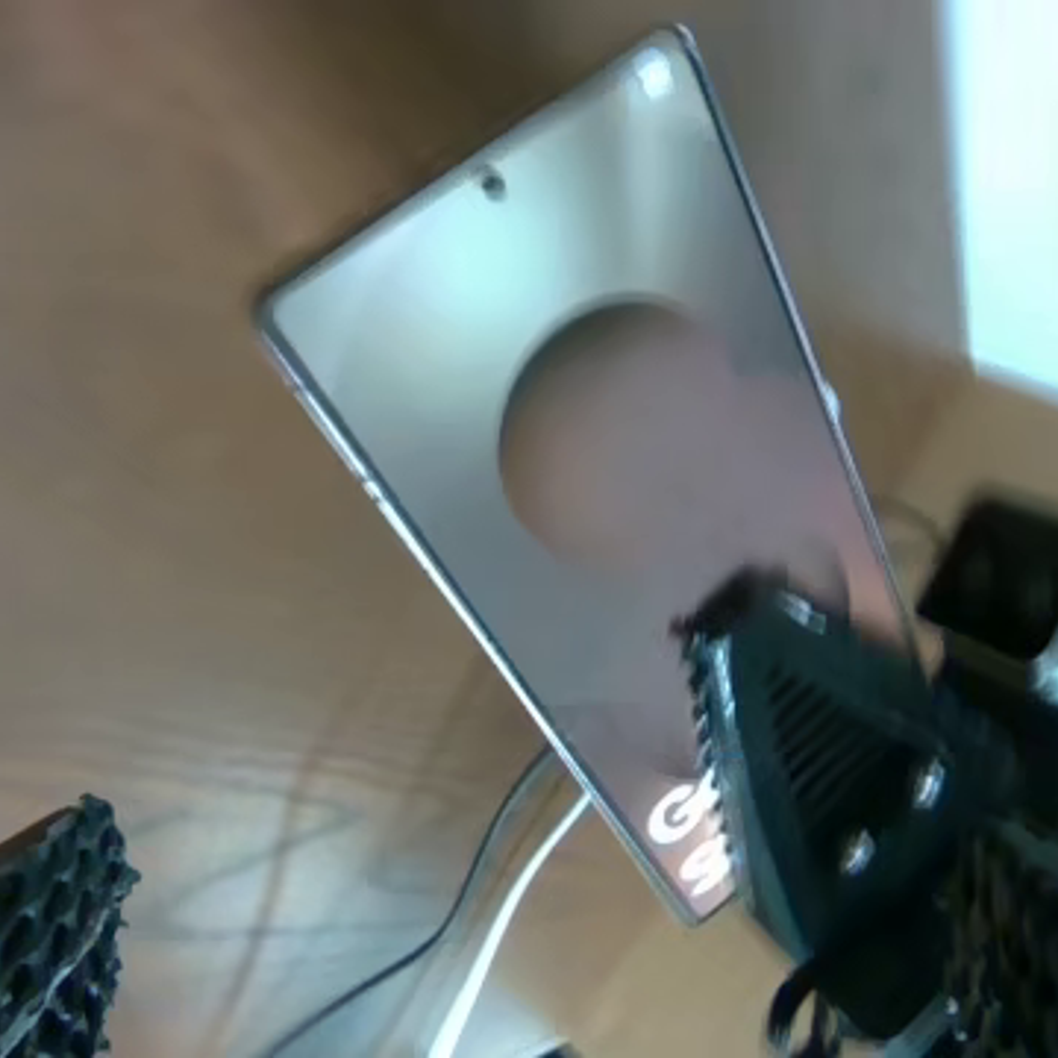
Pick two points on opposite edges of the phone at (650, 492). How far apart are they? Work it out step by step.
Actual size ≈ 7.5 cm
Opposite edges: (463, 619), (821, 378)
Apparent size = √((821 − 463)² + (619 − 378)²) = 432 px
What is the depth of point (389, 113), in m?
0.272
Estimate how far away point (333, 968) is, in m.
0.495
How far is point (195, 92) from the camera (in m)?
0.224
